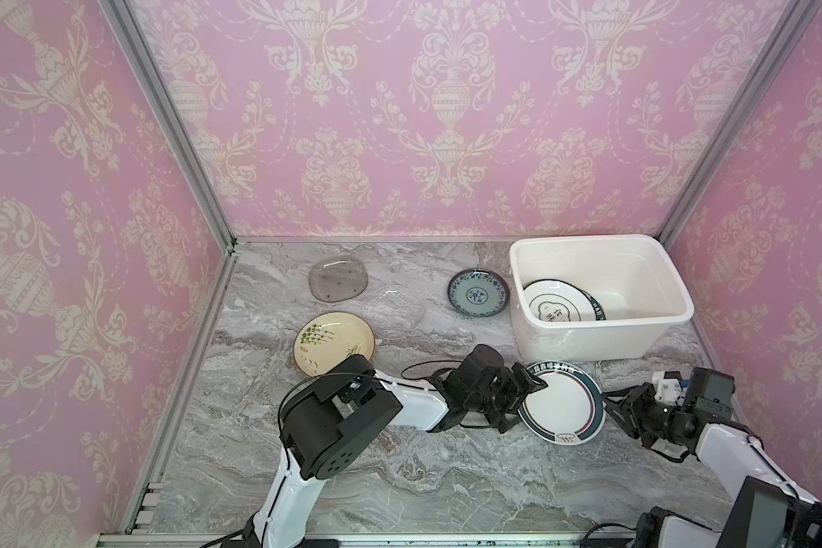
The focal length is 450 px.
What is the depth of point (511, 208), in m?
1.198
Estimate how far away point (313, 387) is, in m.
0.553
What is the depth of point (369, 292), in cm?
112.4
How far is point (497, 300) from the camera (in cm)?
110.5
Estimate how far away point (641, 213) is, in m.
1.219
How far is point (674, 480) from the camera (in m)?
0.844
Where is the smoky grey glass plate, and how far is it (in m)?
(332, 279), 1.156 m
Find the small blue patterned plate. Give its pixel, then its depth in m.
(478, 291), 1.122 m
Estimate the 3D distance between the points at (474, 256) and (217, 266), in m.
0.701
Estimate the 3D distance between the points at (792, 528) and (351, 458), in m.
0.467
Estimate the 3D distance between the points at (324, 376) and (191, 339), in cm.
69.6
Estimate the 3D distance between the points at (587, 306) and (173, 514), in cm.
92.9
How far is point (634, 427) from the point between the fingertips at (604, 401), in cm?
9.6
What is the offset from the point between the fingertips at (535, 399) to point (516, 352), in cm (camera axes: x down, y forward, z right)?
-7.7, 11.1, -1.4
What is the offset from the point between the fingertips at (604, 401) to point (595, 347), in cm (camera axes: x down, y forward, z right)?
-9.1, 10.2, 2.2
